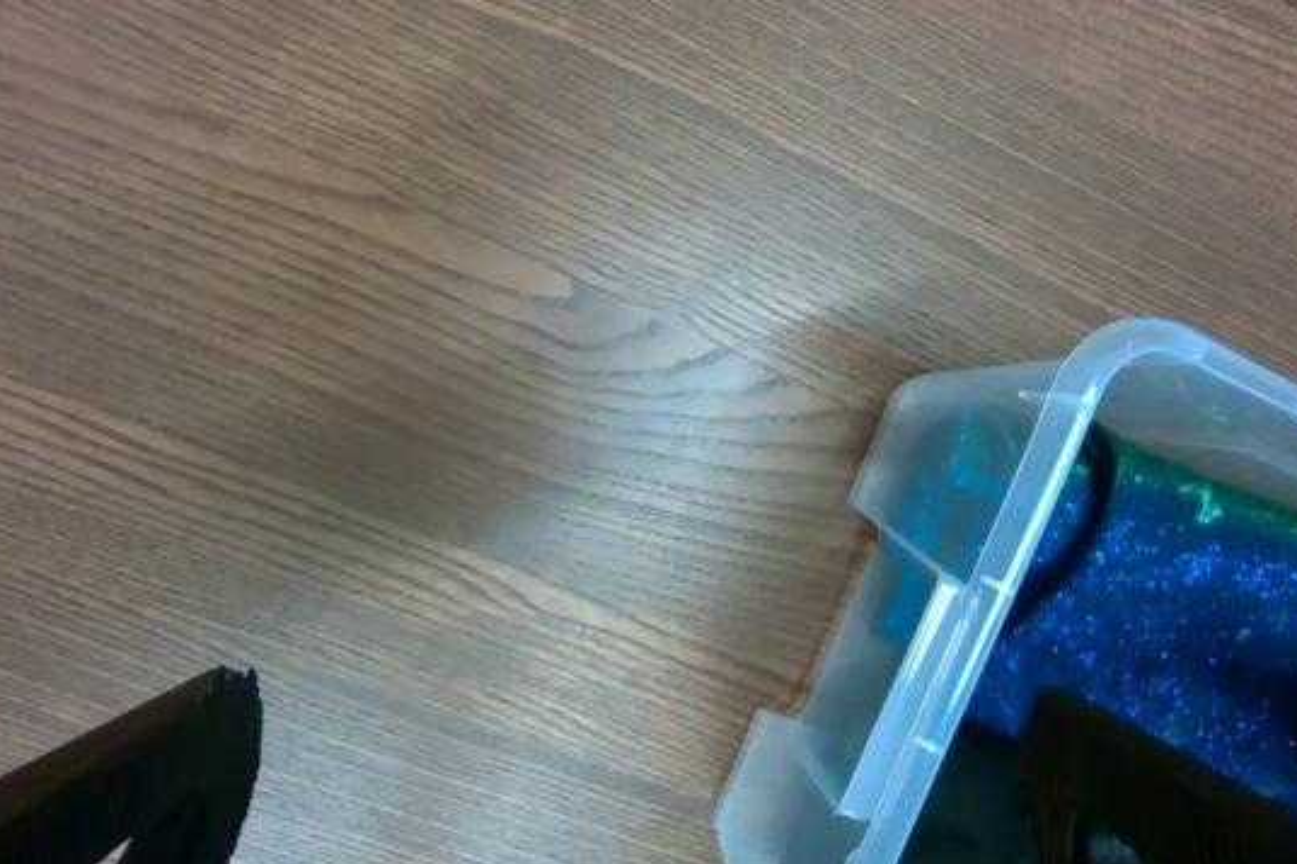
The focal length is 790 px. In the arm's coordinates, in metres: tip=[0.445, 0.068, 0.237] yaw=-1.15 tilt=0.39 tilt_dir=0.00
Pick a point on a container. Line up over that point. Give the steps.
Container: at (1264, 446)
Where the gripper would land: (538, 462)
Error right in the picture ≈ 0.242 m
Error up in the picture ≈ 0.017 m
Picture right, in the arm's axes = (cos(yaw), sin(yaw)) = (cos(-1.15), sin(-1.15)) = (0.408, -0.913)
Picture up, in the arm's axes = (-sin(yaw), cos(yaw)) = (0.913, 0.408)
Move = error right × picture right + error up × picture up = 0.242 × (0.408, -0.913) + 0.017 × (0.913, 0.408) = (0.114, -0.214) m
Goal = tip + move = (0.445, 0.068) + (0.114, -0.214) = (0.559, -0.146) m
Length of the move = √(0.114² + (-0.214)²) = 0.242 m
Lined up already (within 0.02 m)? 0.242 ≥ 0.02, so no
